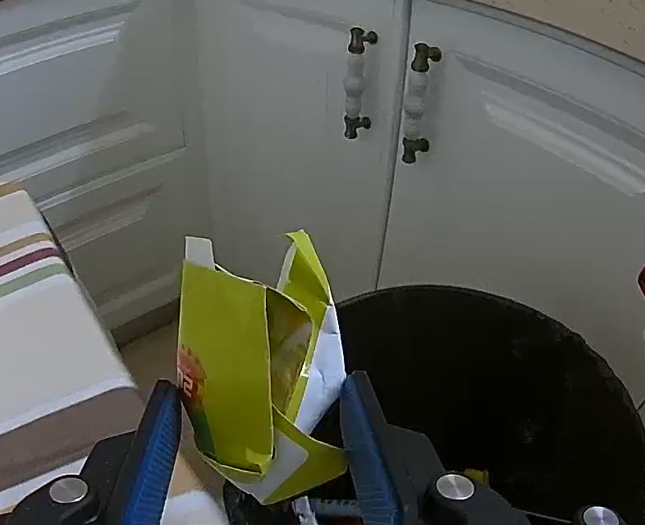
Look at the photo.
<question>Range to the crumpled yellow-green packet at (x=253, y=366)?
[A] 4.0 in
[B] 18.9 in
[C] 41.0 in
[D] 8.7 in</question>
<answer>A</answer>
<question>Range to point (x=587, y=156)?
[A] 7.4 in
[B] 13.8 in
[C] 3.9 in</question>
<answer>B</answer>
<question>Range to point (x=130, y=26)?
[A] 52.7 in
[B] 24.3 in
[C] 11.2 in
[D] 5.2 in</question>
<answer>B</answer>
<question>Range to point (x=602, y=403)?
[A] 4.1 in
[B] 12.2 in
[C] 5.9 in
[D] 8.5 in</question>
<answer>B</answer>
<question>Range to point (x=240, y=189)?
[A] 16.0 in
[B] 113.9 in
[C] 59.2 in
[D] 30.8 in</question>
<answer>D</answer>
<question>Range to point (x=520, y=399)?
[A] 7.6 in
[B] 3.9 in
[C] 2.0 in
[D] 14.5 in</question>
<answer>D</answer>
